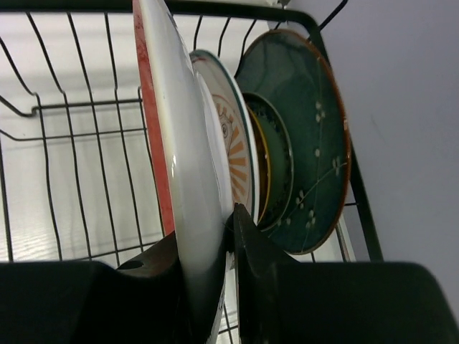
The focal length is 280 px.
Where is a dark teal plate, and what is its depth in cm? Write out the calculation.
Position in the image: (282, 68)
Endpoints: (278, 30), (319, 244)
Apparent size = √((319 − 278)² + (244 − 30)²) = 218 px
Physical size ≈ 18.2 cm
Depth = focal length × physical size / apparent size = 280 × 18.2 / 218 = 23.4 cm
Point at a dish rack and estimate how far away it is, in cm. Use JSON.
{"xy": [67, 168], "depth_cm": 32.2}
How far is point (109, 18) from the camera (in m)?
0.378
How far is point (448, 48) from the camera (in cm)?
27.3
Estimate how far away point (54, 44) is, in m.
0.348
